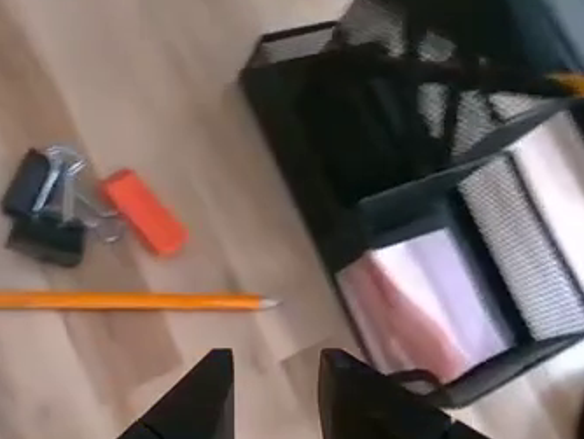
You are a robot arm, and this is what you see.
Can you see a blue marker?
no
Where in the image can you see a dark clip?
(46, 188)
